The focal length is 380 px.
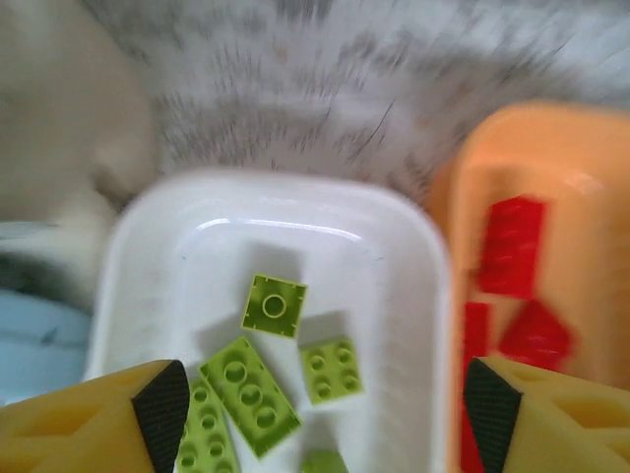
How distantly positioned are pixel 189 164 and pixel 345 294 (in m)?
0.13

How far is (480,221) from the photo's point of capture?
262 mm

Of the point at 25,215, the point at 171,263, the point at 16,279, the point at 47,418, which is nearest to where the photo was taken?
the point at 47,418

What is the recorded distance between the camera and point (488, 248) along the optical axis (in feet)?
0.82

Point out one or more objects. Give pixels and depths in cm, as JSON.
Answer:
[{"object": "orange dish", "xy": [551, 139], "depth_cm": 23.8}, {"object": "green legos", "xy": [250, 392], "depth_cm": 21.9}]

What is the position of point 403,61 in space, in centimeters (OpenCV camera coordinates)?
(6.0, -12.4, 26.9)

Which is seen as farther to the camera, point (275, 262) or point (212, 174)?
point (275, 262)

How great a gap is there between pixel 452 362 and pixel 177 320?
15.5 centimetres

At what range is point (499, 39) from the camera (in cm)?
28.2

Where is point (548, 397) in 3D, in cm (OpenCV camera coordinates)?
(4.2, 2.9, 6.9)

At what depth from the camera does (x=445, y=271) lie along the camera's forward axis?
188 mm

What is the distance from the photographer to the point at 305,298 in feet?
0.72

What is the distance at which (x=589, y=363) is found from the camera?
0.865 feet

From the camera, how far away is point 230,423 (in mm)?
225

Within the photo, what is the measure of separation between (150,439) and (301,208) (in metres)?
0.16

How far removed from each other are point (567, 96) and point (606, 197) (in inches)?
3.27

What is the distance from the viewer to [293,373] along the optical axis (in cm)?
23.4

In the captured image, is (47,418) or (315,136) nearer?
(47,418)
